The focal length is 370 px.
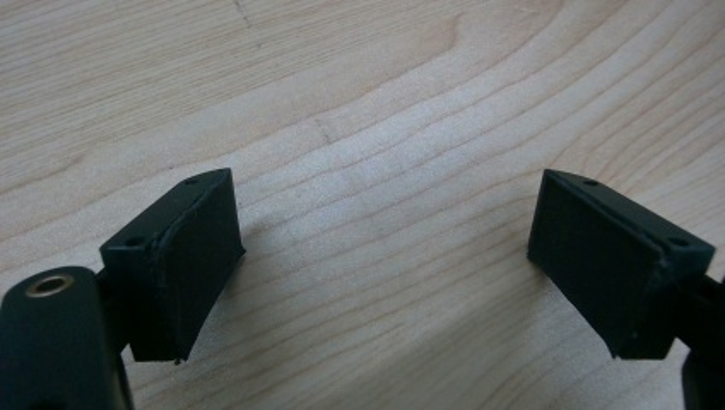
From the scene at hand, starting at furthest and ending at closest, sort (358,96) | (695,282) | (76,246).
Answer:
(358,96), (76,246), (695,282)

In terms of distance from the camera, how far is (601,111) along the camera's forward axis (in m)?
0.122

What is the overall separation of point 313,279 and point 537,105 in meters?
0.092

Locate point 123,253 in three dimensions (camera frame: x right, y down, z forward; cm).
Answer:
(-3.9, 0.8, 6.0)

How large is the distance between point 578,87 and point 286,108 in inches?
3.89

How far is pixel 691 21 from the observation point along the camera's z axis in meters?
0.140

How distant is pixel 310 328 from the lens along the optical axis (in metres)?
0.092

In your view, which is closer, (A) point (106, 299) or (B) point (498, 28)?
(A) point (106, 299)

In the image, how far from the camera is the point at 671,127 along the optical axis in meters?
0.120

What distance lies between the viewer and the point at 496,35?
13.4 centimetres

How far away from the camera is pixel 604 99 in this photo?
0.406ft

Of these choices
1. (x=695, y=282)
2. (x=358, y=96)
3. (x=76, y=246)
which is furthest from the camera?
(x=358, y=96)

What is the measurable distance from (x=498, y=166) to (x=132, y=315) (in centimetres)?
10.0

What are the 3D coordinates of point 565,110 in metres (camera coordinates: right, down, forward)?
(0.068, -0.031, 0.122)

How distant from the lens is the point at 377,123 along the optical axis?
117 millimetres

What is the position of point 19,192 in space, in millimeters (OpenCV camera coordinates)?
(-97, -3, 105)

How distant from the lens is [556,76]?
5.01 inches

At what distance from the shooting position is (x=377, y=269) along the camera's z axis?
0.099 meters

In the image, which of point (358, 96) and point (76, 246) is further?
point (358, 96)

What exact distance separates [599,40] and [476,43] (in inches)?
1.82

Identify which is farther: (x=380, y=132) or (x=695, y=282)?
(x=380, y=132)

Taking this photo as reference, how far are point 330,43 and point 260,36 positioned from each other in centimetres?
2.5
